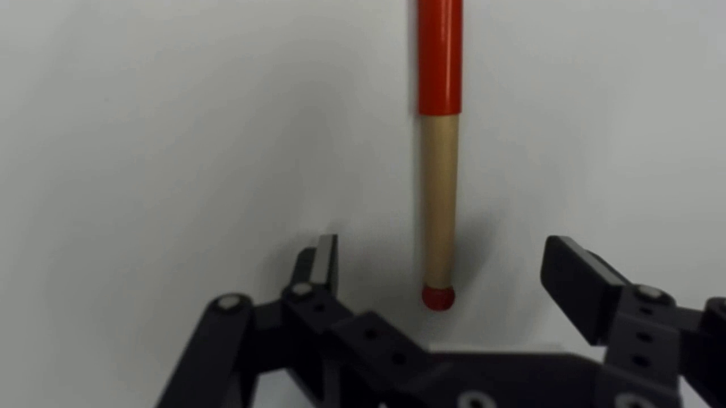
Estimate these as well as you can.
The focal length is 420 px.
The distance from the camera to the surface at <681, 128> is 19.7 cm.
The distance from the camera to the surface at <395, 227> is 17.7 cm.
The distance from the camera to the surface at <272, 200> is 16.1 cm.
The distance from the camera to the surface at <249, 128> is 15.2 cm.
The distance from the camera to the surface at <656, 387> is 7.7 cm.
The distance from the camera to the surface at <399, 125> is 16.5 cm.
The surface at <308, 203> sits 16.5 cm from the camera.
